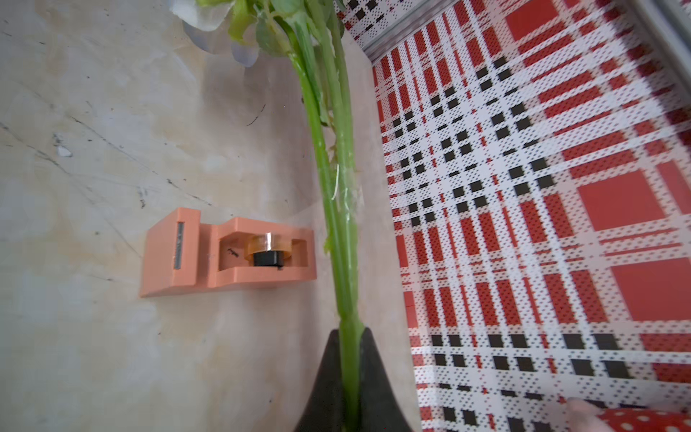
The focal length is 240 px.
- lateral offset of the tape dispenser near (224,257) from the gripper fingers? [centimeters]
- left by 9.8 cm
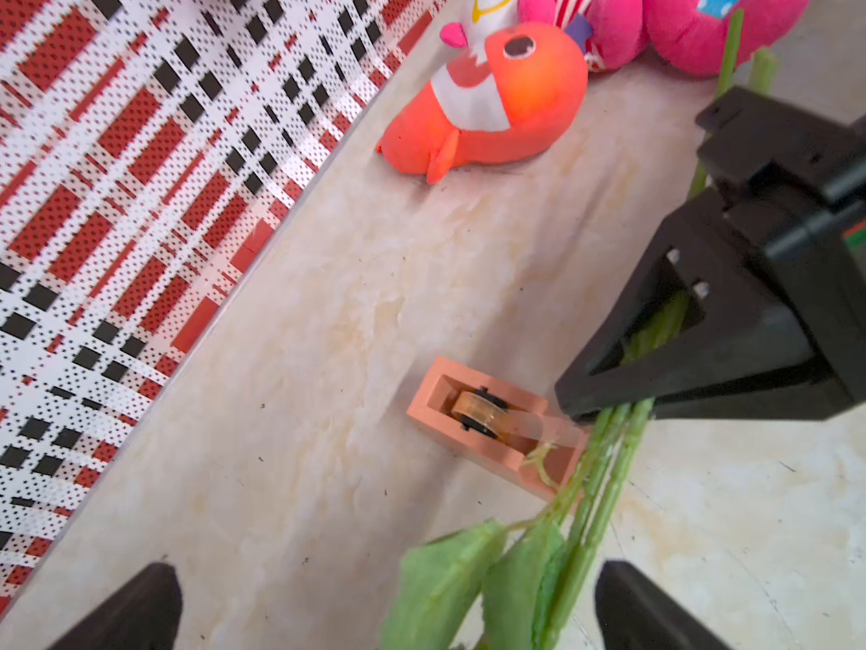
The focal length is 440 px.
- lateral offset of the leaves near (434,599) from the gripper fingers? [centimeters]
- right by 1.4 cm
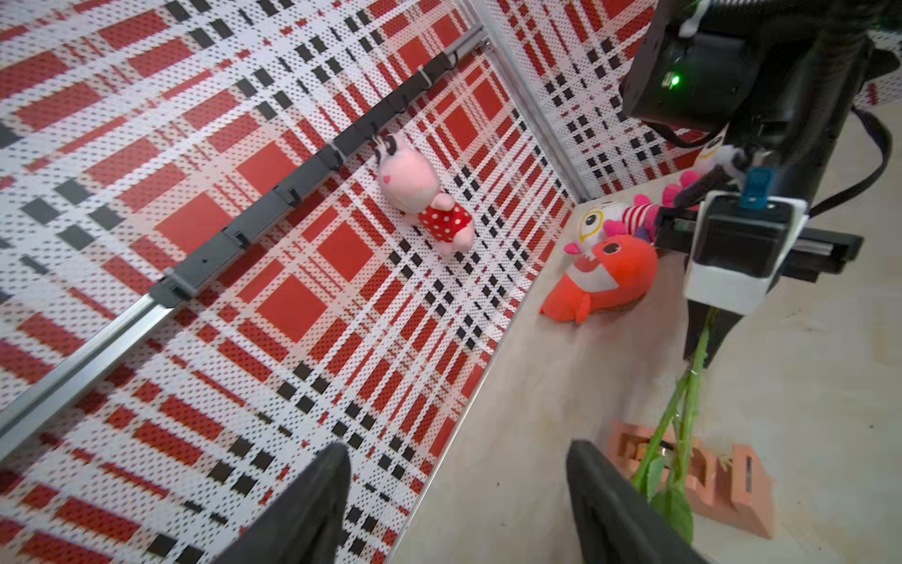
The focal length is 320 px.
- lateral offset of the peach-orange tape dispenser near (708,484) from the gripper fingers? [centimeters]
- right by 21.6 cm
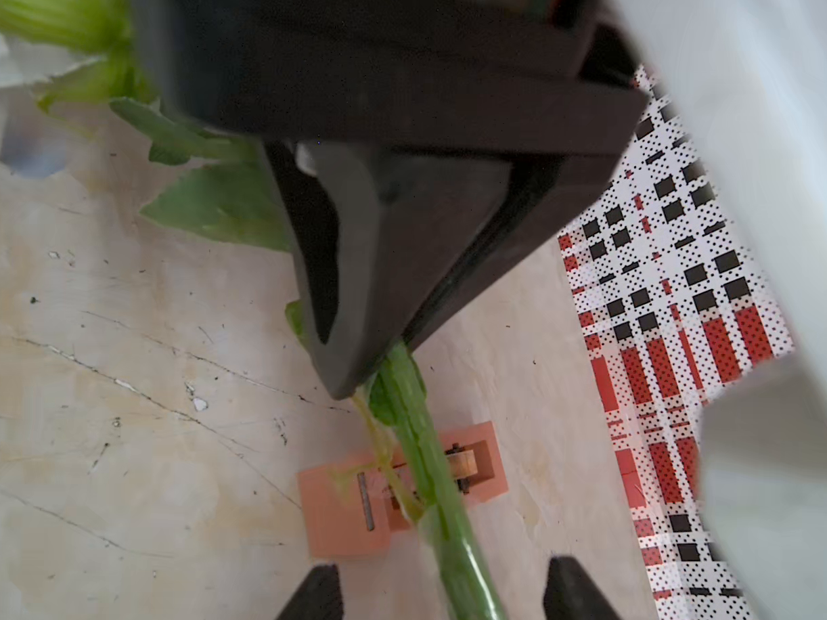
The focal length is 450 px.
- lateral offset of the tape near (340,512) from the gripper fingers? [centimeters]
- left by 5.2 cm
